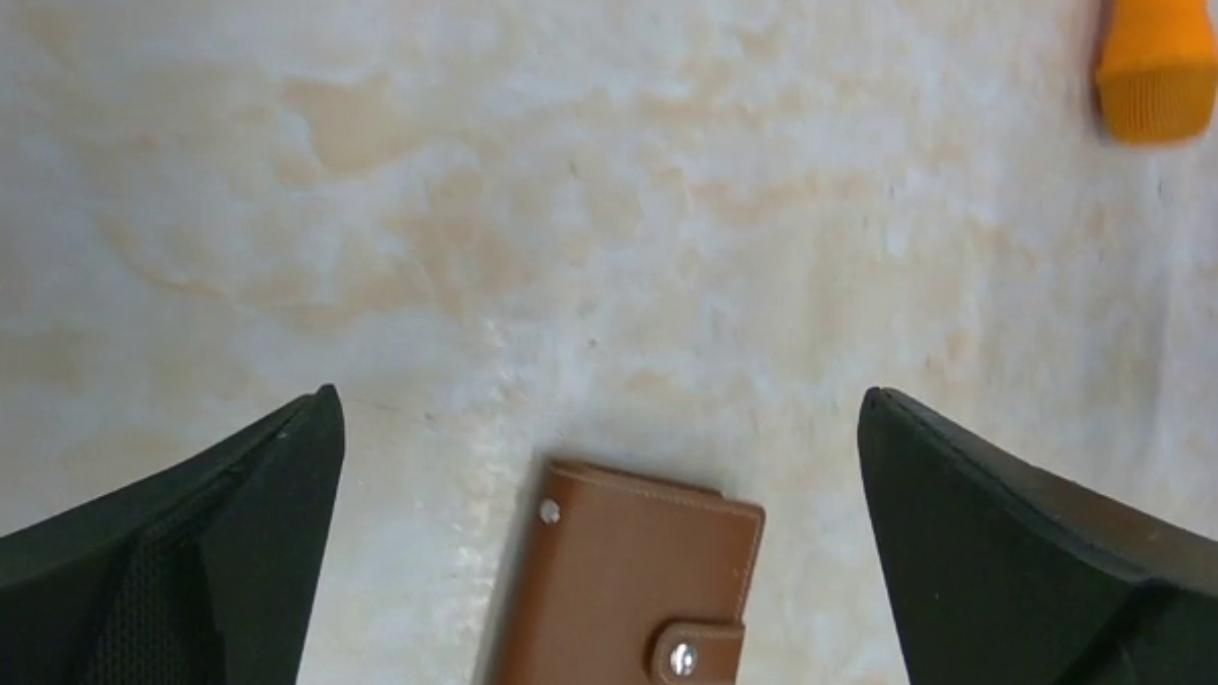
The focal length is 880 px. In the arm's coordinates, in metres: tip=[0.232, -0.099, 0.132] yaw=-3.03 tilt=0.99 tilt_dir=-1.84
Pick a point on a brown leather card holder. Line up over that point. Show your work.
Brown leather card holder: at (619, 653)
Going straight down, the gripper lands at: (396, 371)
Error right in the picture ≈ 0.068 m
Error up in the picture ≈ -0.089 m
Picture right, in the arm's axes = (cos(yaw), sin(yaw)) = (cos(-3.03), sin(-3.03)) = (-0.994, -0.111)
Picture up, in the arm's axes = (-sin(yaw), cos(yaw)) = (0.111, -0.994)
Move = error right · picture right + error up · picture up = 0.068 · (-0.994, -0.111) + (-0.089) · (0.111, -0.994) = (-0.077, 0.081) m
New position = tip + move = (0.232, -0.099) + (-0.077, 0.081) = (0.155, -0.018) m
Distance to move = √((-0.077)² + 0.081²) = 0.112 m
Lined up already (within 0.02 m)? 0.112 ≥ 0.02, so no
